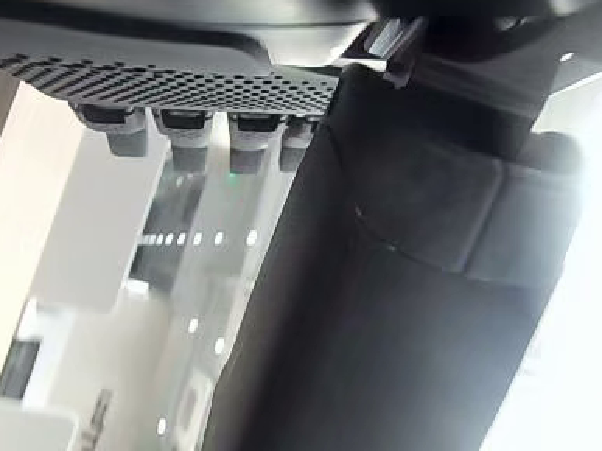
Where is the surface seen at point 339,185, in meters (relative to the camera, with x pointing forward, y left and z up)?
(0.052, -0.004, 0.004)

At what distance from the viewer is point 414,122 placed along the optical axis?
1.97 inches

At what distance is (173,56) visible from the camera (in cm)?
5.6

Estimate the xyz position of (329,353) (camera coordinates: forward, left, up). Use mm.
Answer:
(52, -3, -15)

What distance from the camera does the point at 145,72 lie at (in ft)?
0.214

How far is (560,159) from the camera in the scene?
0.163 ft

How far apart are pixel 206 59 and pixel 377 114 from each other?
0.074ft

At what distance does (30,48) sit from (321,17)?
3.5 centimetres

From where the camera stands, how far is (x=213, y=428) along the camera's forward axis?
6.6 centimetres

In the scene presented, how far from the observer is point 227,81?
7.3cm

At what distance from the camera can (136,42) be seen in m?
0.051

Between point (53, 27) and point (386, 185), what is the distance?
38 mm

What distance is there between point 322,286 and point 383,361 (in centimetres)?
1.1

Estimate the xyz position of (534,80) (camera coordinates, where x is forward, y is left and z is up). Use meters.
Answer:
(0.050, -0.023, 0.015)

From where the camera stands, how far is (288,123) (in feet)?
0.480

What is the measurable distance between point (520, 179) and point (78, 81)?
65mm

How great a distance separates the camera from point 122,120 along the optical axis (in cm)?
13.3
